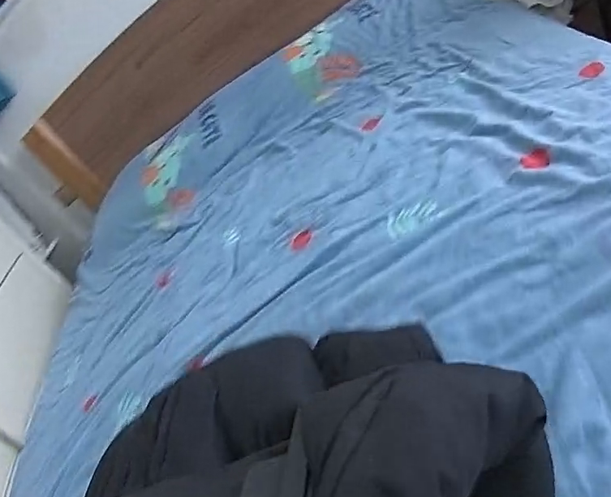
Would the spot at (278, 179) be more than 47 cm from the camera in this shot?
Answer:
yep
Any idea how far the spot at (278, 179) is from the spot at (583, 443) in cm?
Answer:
80.3
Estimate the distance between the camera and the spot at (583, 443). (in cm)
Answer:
29.6
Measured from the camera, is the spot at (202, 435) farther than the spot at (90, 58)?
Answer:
nope
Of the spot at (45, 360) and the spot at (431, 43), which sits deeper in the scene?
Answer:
spot at (45, 360)
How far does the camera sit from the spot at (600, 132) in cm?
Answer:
50.6
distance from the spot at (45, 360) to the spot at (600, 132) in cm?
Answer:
166.6
